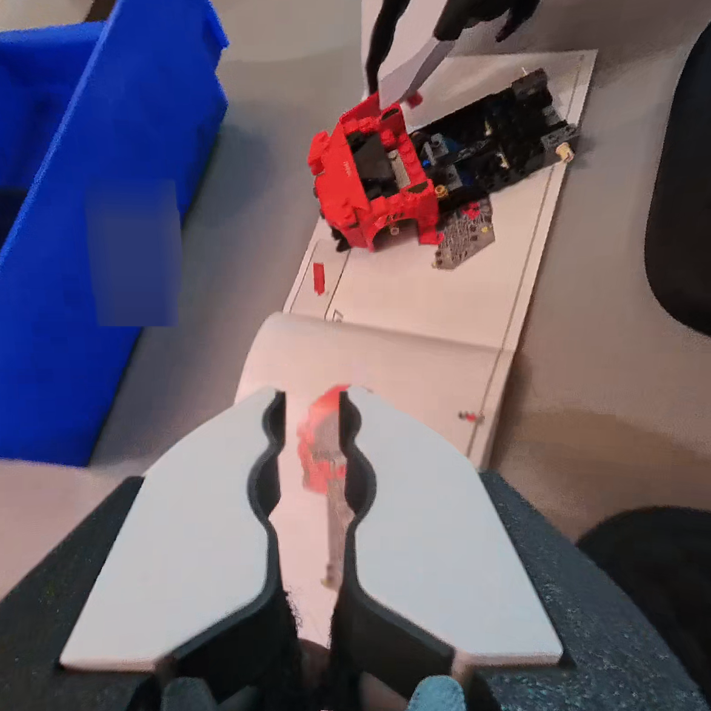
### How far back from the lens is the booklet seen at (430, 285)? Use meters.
0.269 m.

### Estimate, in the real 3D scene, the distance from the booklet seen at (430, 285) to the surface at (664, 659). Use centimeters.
22.0 cm.

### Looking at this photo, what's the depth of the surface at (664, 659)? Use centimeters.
6.1 cm.

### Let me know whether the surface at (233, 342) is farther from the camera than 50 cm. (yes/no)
No.

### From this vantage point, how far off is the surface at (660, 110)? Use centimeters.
28.1 cm.

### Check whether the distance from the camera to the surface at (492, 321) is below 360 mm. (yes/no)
Yes.

